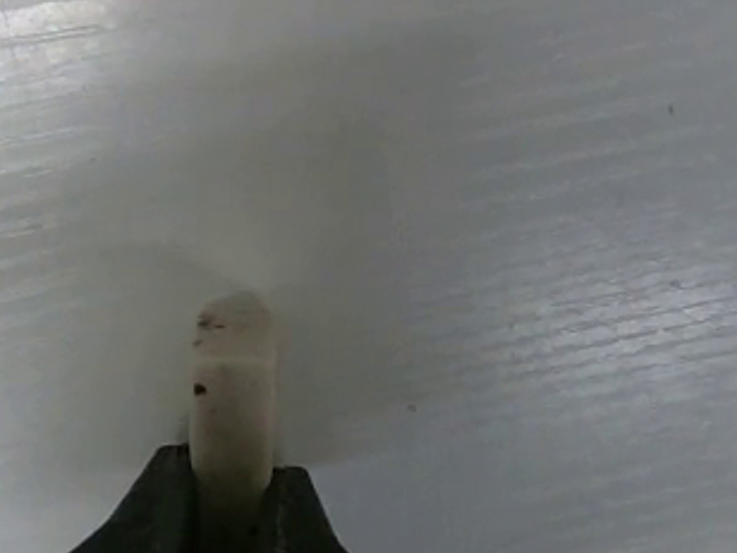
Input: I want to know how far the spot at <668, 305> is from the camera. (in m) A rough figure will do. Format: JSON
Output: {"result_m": 0.15}
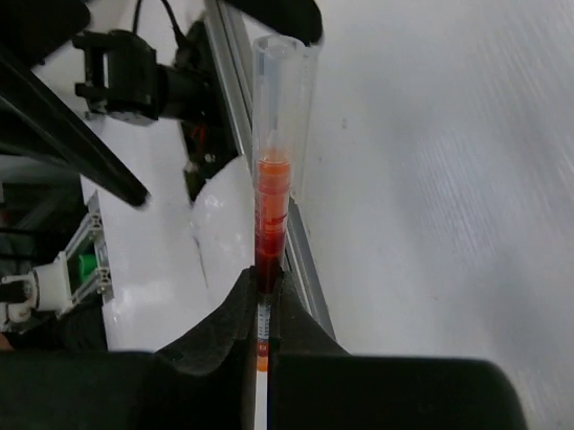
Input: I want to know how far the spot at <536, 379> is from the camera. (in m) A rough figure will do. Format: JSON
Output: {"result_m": 0.25}
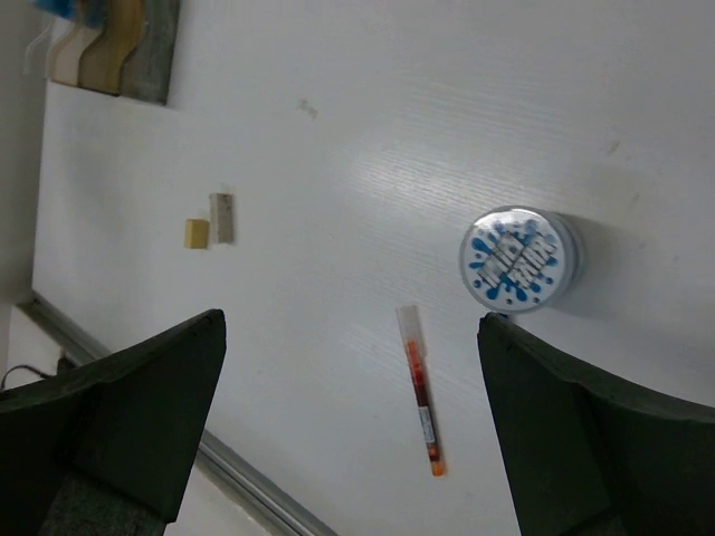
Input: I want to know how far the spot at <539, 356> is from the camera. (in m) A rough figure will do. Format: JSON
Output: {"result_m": 0.10}
